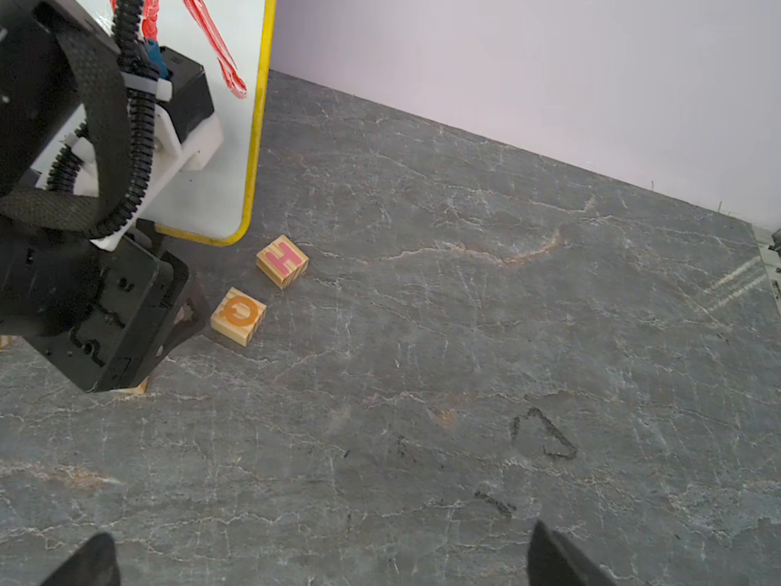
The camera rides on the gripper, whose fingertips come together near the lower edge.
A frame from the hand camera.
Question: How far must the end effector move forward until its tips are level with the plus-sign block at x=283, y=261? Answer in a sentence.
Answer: In the gripper's forward direction, the gap from the tips to the plus-sign block at x=283, y=261 measures 28.6 cm.

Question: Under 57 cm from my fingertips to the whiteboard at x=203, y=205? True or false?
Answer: True.

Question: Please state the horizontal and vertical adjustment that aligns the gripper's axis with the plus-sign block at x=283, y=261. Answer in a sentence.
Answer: To line the gripper up with the plus-sign block at x=283, y=261 in its own frame, it should move 3.3 cm left and 5.9 cm down.

